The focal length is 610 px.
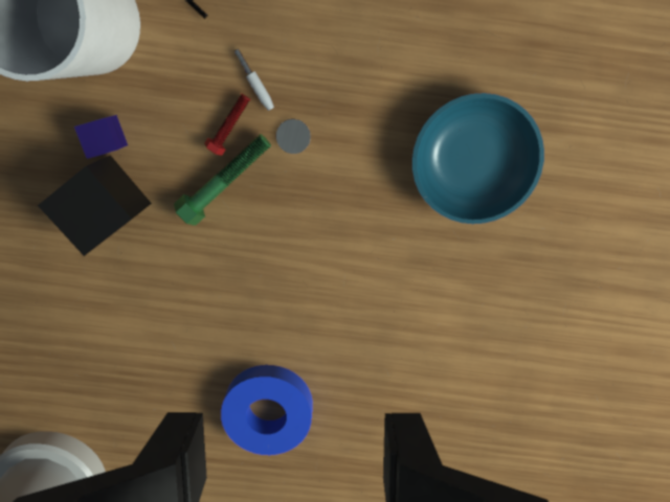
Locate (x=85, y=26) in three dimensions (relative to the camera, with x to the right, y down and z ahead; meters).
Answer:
(-0.130, -0.117, 0.319)

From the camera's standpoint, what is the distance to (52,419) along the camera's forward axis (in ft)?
1.636

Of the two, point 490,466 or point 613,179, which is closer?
point 613,179

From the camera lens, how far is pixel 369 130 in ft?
1.387

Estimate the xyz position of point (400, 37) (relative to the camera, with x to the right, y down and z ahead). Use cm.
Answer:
(4.3, -14.1, 40.3)

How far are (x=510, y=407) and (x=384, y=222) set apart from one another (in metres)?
0.186

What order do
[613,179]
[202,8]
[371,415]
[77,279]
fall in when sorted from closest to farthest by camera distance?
[202,8]
[613,179]
[77,279]
[371,415]

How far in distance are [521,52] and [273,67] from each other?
0.543 ft

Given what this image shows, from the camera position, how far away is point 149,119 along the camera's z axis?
422 mm

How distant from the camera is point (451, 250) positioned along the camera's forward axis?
0.449 metres

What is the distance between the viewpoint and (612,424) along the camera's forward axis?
19.42 inches

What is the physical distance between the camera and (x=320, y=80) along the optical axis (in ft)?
1.354

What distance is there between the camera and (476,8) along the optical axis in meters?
0.397

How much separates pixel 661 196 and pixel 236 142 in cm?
30.3

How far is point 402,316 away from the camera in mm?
466

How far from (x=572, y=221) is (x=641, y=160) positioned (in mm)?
61

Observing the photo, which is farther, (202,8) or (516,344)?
(516,344)
